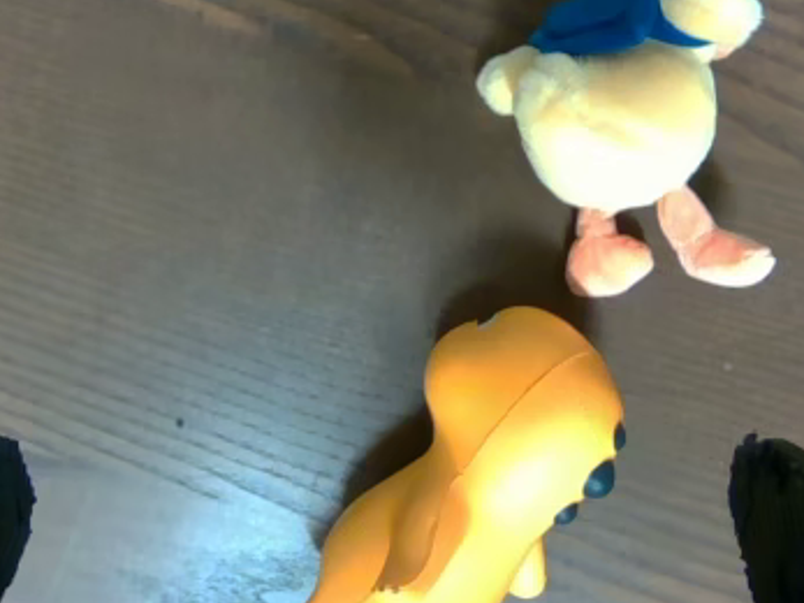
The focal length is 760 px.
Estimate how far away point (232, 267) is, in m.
0.296
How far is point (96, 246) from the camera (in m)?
0.296
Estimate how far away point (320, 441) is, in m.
0.292
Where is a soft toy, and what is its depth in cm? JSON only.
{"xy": [605, 91], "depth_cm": 23.9}
